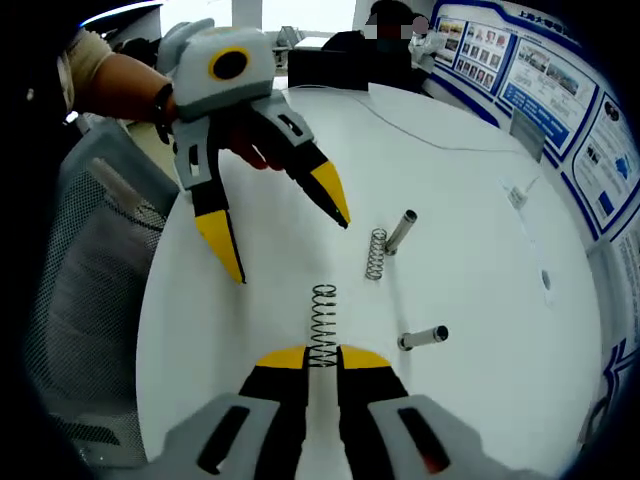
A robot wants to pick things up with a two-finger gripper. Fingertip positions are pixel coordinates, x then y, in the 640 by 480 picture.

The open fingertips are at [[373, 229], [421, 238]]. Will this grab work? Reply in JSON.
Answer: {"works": true}

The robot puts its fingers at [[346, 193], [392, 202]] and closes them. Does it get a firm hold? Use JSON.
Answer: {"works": false, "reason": "misses"}

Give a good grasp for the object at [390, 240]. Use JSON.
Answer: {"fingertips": [[376, 222], [420, 246]]}

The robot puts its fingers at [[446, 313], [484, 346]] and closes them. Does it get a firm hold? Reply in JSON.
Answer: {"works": false, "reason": "misses"}

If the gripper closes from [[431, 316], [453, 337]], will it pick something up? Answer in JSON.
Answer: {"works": false, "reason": "slips"}

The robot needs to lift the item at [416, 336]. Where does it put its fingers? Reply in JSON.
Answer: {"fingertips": [[417, 318], [424, 359]]}

